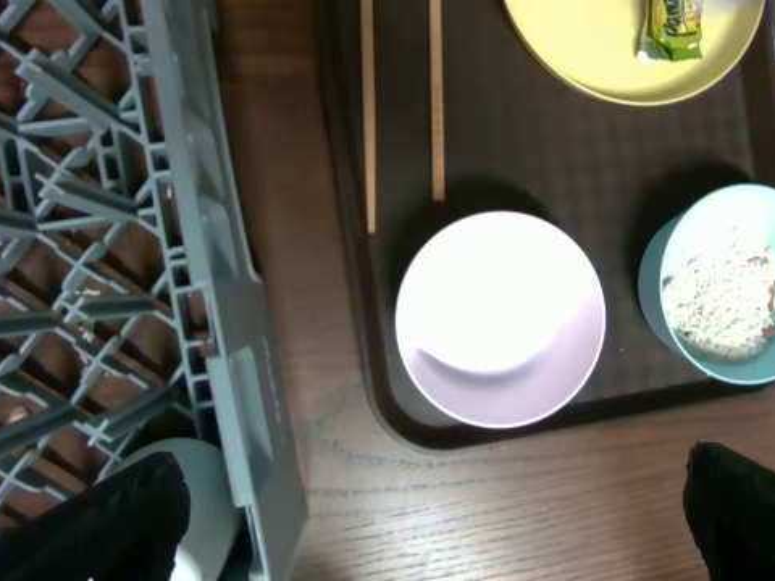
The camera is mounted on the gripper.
Operator: Measured only along the gripper's pointing direction, how far away from the fingertips is the white bowl at pixel [499, 312]? A rough figure will do.
Robot: 224 millimeters.
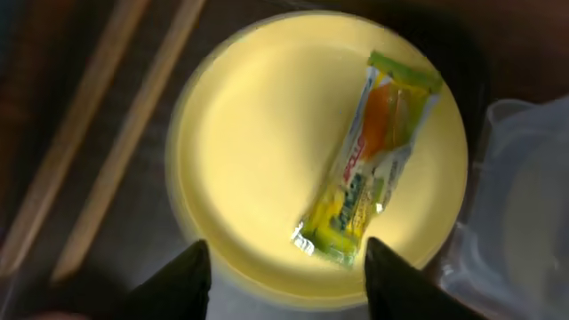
Operator: Measured only along the gripper's pointing direction, how far away from the fingertips is the yellow plate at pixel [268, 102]? A rough figure will do.
Robot: 138 millimeters.
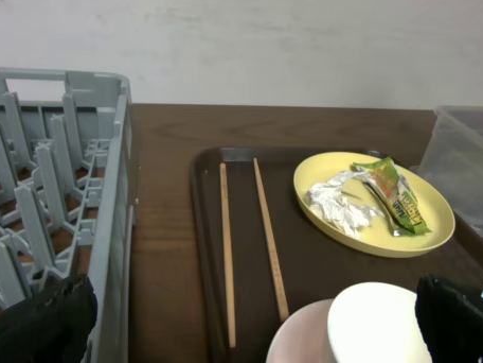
Operator: Measured only along the gripper's pointing direction, how far away from the fingertips is the yellow plate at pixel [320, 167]? A rough figure will do.
Robot: 345 millimeters.
